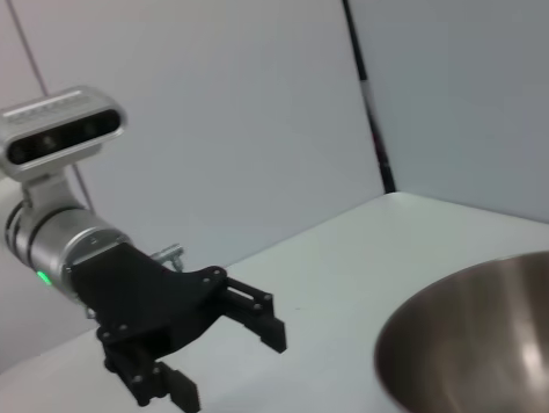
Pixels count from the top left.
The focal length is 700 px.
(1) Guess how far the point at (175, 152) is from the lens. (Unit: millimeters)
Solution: About 881 mm.
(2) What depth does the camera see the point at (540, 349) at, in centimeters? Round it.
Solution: About 51 cm.
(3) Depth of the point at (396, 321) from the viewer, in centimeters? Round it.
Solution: About 51 cm.
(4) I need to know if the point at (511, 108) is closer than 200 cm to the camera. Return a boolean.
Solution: True
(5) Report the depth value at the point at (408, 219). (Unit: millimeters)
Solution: About 918 mm.
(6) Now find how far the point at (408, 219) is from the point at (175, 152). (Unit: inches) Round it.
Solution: About 12 in.
